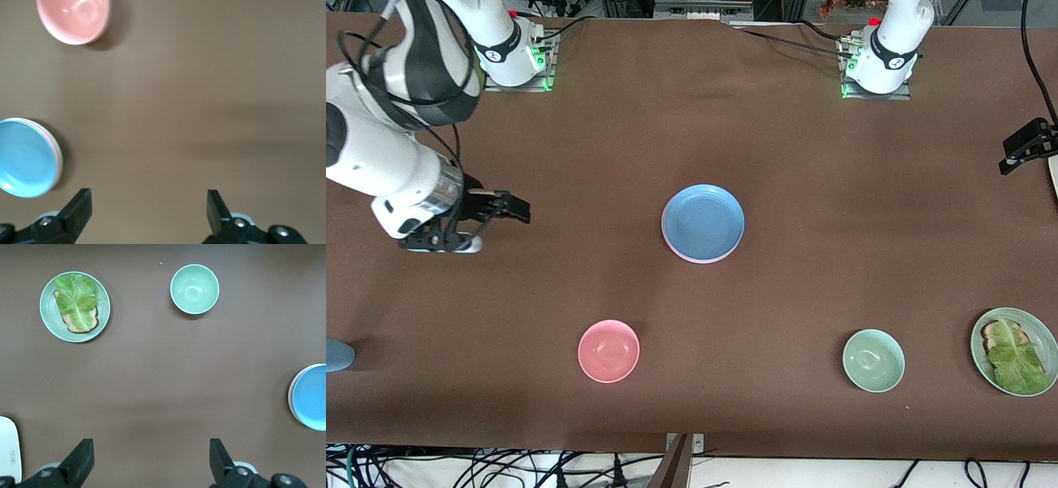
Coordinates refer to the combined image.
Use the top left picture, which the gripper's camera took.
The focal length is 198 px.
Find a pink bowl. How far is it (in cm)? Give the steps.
Position in the image: (74, 19)
Endpoints: (42, 22), (109, 22)
Span in the image = 109 − 42 = 67 px
Physical span ≈ 12.9 cm
Distance = focal length × physical span ÷ span in the image = 198 × 12.9 ÷ 67 = 38.1 cm
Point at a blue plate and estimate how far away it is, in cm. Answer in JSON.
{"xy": [24, 156], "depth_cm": 49.5}
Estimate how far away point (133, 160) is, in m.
0.470
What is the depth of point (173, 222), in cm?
49.6
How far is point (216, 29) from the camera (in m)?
0.377
